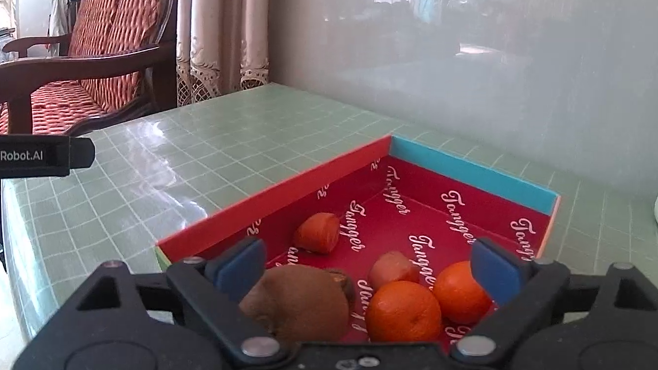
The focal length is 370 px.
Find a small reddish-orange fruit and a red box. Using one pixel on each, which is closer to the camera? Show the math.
Small reddish-orange fruit: at (393, 266), depth ~ 21.1 cm
Red box: at (275, 194), depth ~ 23.5 cm
Comparison: 21.1 < 23.5
Closer to the camera: small reddish-orange fruit
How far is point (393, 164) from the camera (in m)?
0.342
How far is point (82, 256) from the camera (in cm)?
20.8
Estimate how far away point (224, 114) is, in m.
0.506
